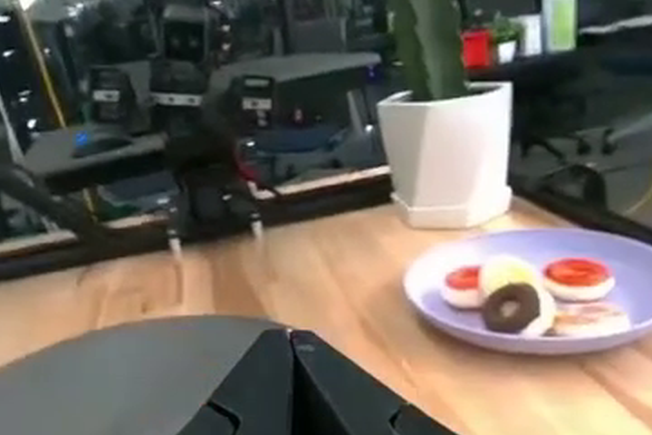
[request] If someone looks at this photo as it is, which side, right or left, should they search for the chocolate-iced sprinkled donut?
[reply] right
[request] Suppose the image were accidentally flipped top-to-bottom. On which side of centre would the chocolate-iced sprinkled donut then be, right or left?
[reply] right
